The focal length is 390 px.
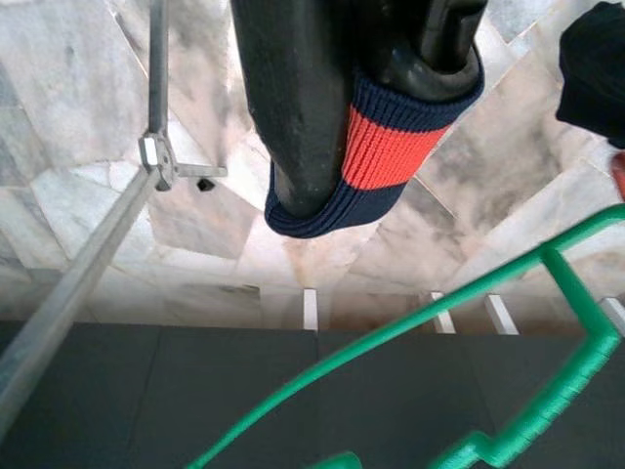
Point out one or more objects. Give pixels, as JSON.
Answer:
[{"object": "navy-and-orange cuff", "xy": [386, 156]}]

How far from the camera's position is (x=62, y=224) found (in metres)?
0.942

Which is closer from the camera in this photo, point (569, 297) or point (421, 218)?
point (569, 297)

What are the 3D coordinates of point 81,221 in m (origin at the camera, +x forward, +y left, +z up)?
(0.938, 0.562, 0.038)

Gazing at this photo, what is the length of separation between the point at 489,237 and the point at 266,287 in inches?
24.38

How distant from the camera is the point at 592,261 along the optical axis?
109.2cm

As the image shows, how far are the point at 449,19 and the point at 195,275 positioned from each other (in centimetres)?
105.2

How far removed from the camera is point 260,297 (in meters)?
1.128

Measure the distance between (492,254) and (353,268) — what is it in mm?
382

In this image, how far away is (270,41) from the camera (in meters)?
0.079

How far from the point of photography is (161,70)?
1.700ft

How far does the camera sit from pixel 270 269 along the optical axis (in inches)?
41.61

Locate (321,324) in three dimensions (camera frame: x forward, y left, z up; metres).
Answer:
(1.219, -0.028, -0.274)

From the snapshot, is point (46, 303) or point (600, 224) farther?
point (46, 303)

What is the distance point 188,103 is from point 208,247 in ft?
1.241

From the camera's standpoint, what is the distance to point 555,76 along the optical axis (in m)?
0.752

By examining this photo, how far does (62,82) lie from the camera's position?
0.731m

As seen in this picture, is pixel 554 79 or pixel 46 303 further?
pixel 554 79
